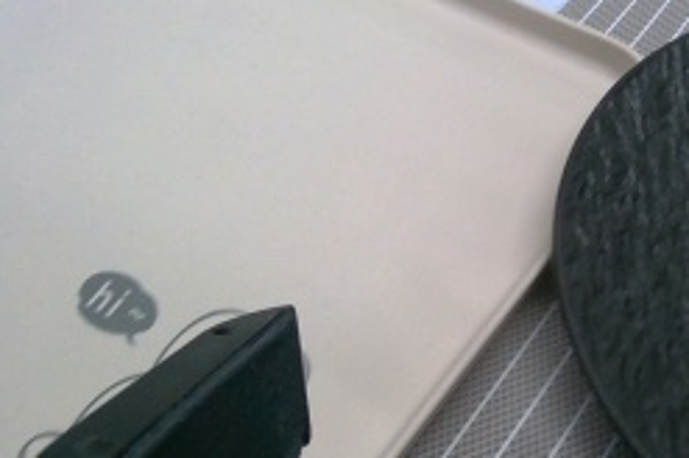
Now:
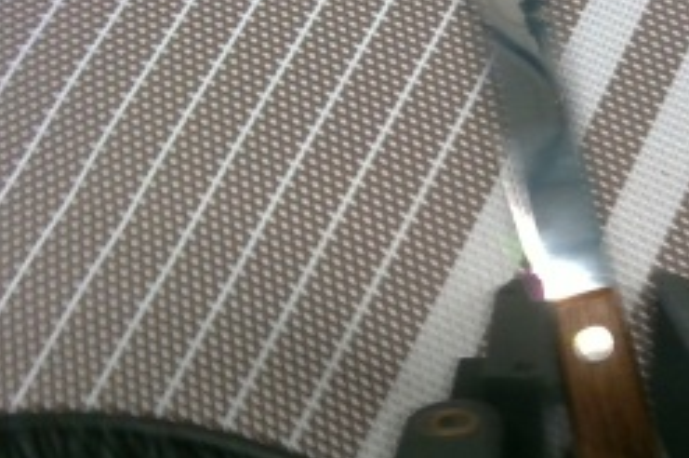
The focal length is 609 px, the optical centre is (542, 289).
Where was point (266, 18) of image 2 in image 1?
out of view
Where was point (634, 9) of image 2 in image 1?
out of view
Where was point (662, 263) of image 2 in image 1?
out of view
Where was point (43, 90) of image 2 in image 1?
out of view
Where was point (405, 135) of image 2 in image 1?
out of view
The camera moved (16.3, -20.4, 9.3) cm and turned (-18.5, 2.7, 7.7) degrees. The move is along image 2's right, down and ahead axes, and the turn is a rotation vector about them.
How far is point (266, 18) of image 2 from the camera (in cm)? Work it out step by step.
In image 1: out of view, so can't triangulate
Estimated depth ≈ 12.4 cm
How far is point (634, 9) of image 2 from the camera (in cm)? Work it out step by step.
In image 1: out of view, so can't triangulate
Estimated depth ≈ 12.2 cm
